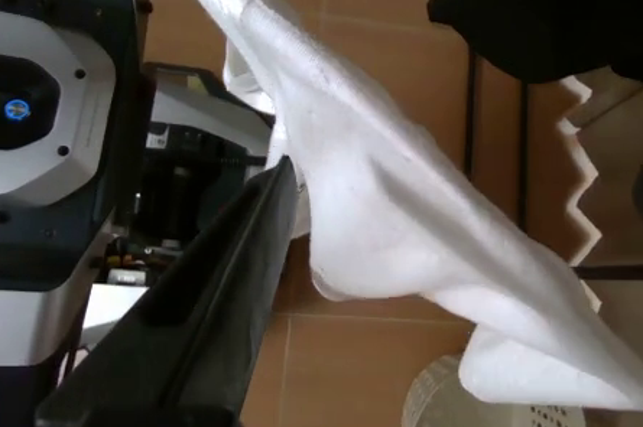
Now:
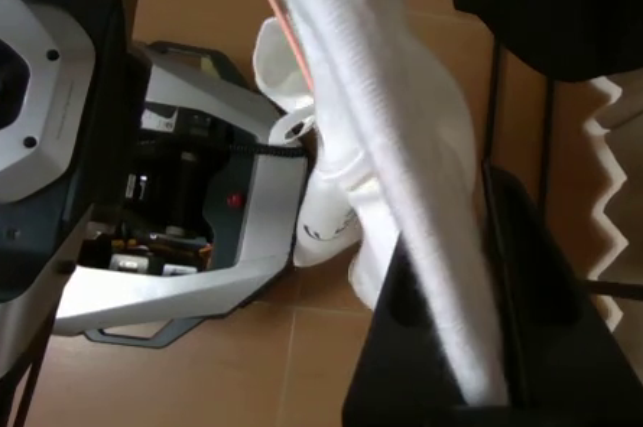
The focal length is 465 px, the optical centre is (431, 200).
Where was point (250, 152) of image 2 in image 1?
[242, 164]
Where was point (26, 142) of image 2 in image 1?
[60, 150]
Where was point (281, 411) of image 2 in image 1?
[280, 416]
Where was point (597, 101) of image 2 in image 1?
[569, 102]
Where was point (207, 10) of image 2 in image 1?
[191, 31]
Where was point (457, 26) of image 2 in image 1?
[432, 37]
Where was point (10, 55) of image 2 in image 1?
[42, 75]
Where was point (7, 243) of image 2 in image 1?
[46, 240]
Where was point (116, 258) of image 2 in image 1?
[114, 273]
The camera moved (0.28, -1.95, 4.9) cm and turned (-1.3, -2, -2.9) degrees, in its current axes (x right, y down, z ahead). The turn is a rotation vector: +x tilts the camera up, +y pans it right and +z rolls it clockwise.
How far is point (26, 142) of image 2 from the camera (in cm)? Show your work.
Match in image 1: (60, 150)
Lens distortion: too large to triangulate
Estimated depth ~ 30.0 cm
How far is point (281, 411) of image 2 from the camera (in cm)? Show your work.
Match in image 1: (280, 416)
Lens distortion: small
Corrected for the turn = (280, 416) rotated by (1.3, 2, 2.9) degrees = (289, 394)
Disparity in y = 394 - 411 = -17 px
Pixels from centre = 394 - 200 = 194 px
Depth = (focal length * move down - pixels from centre * move ahead) / disparity = (465 * (-1.95) - 194 * 4.9) / (-17) = (-906.75 - 950.6) / (-17) = -1857.35 / (-17) = 109.3 cm
